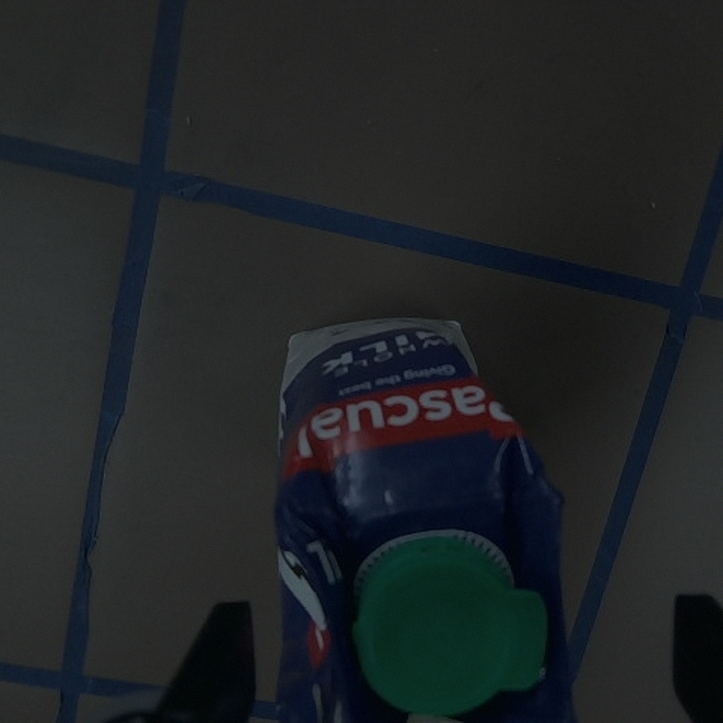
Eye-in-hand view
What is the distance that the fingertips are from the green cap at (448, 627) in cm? Distance from the fingertips to the green cap at (448, 627): 3.5 cm.
